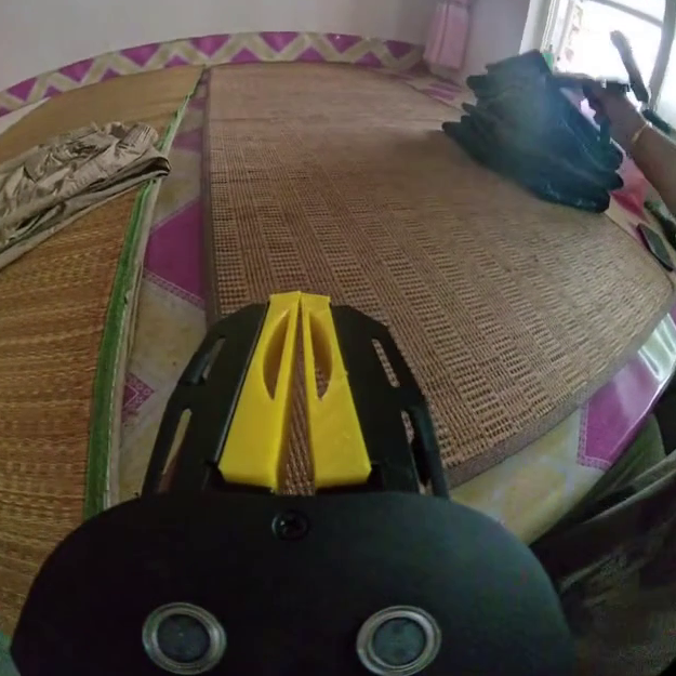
For this image, determine the depth of the spot at pixel (x=83, y=109). Answer in centimetres.
61.5
Quick one: how much further out is the spot at pixel (x=275, y=155) than the spot at pixel (x=276, y=263)? Answer in centimetres.
14.6
please estimate depth for the spot at pixel (x=313, y=175)
Answer in centimetres.
42.7
Relative to the camera, is the spot at pixel (x=53, y=202) farther off than the spot at pixel (x=508, y=98)?
no
Determine the distance from the spot at pixel (x=313, y=175) to the spot at pixel (x=304, y=199). Answer in centimetres.
7.5
Has the spot at pixel (x=304, y=199) got more than 84 centimeters of space between it and the camera?
no
